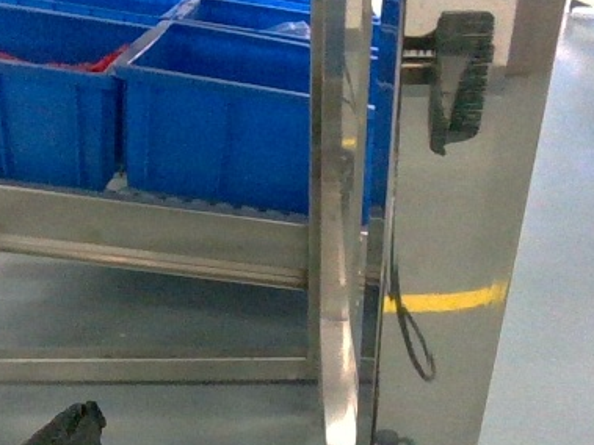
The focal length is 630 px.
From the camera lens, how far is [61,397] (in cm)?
92.9

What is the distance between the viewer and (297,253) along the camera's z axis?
2.875 ft

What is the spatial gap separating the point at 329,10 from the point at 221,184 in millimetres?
326

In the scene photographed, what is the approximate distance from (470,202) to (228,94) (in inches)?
27.07

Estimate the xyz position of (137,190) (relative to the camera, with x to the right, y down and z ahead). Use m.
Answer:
(-0.226, -0.044, 0.894)

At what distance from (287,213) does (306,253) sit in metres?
0.069

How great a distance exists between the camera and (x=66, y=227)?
859mm

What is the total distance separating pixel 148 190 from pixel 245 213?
5.71 inches

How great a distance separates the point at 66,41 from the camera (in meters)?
1.109

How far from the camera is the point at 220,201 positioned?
0.906 meters

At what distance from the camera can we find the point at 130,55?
872mm

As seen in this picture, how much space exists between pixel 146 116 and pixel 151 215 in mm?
130

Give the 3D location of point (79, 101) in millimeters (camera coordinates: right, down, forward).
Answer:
(-282, -155, 826)

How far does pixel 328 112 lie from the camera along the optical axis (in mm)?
712

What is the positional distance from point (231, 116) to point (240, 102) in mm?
23

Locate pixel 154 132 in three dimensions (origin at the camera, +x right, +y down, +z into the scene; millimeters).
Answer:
(-191, -119, 854)

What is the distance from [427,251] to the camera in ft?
0.599

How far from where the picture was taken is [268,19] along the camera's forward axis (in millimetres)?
1494
